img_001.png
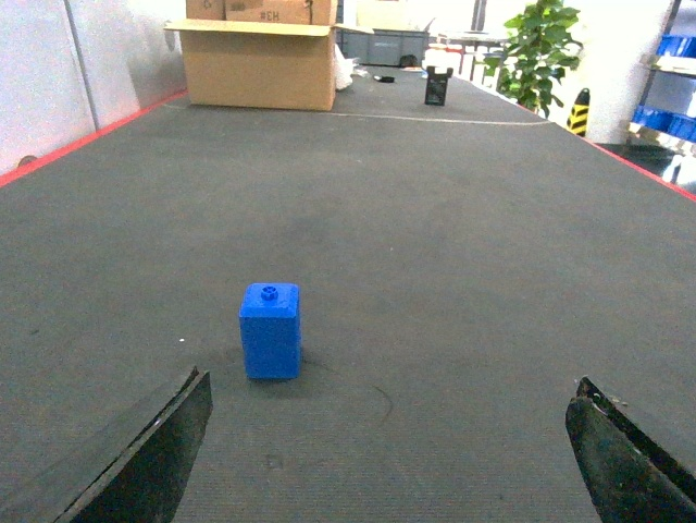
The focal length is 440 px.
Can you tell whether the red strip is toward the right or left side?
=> left
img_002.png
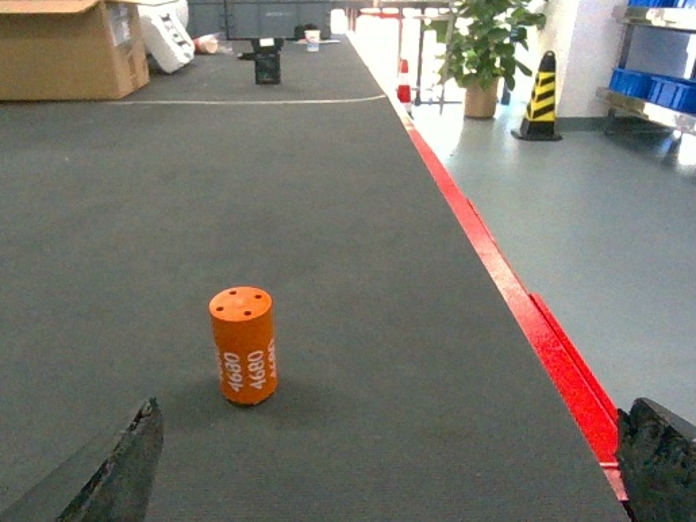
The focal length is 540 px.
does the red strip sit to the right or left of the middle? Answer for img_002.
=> right
